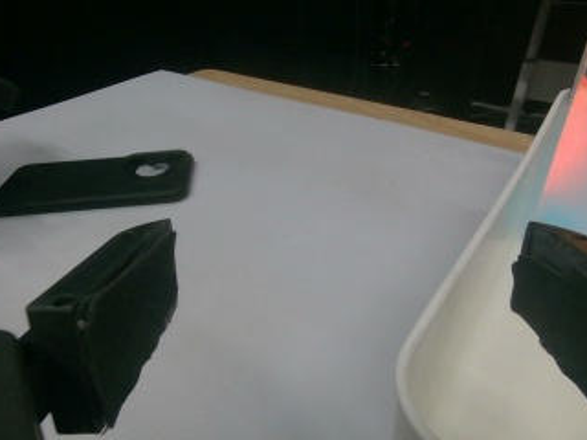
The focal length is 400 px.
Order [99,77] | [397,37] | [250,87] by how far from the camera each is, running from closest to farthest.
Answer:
[250,87] < [99,77] < [397,37]

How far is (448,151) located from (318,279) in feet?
0.72

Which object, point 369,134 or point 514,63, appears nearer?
point 369,134

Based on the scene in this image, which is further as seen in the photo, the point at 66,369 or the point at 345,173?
the point at 345,173

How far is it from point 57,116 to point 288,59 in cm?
122.7

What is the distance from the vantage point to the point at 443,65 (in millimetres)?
1745

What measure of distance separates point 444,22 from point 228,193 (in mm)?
1687

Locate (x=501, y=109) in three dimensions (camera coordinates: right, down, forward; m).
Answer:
(0.939, -0.500, 1.762)

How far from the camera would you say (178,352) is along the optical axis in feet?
0.71

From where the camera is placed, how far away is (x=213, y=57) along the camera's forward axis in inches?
63.60

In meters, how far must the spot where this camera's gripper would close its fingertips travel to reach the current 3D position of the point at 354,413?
0.11

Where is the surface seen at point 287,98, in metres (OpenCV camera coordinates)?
(-0.009, -0.177, 0.579)

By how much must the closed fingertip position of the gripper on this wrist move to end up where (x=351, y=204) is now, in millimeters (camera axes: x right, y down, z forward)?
(36, -19, 213)

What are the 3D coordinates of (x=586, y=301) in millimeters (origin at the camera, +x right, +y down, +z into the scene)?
(54, 15, 72)

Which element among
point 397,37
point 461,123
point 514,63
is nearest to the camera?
point 461,123

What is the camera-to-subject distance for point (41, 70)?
3.350 ft

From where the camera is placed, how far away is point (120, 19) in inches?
46.85

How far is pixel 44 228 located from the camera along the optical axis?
31.7 cm

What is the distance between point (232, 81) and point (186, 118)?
193 millimetres

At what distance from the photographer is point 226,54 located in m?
1.60

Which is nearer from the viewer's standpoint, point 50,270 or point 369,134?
point 50,270

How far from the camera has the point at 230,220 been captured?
12.34 inches

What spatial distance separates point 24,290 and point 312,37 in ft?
4.88

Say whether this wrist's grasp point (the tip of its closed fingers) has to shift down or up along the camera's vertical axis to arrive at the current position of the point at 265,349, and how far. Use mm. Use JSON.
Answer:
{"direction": "down", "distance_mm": 64}

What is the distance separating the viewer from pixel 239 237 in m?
0.30

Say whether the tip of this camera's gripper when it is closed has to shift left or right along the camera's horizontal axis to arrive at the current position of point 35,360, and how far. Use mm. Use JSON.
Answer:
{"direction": "left", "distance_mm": 53}

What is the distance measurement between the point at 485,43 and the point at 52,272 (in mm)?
1691
